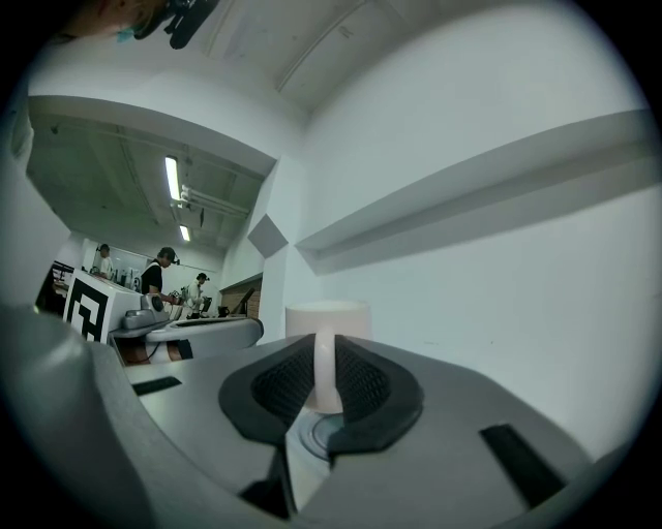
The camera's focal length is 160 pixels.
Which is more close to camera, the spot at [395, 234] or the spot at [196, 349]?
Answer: spot at [196, 349]
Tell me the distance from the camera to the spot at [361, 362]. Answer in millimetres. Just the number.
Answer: 78
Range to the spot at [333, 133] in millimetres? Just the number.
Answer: 821
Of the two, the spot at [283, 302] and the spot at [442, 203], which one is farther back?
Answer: spot at [283, 302]
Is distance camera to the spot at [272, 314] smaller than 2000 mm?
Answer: yes
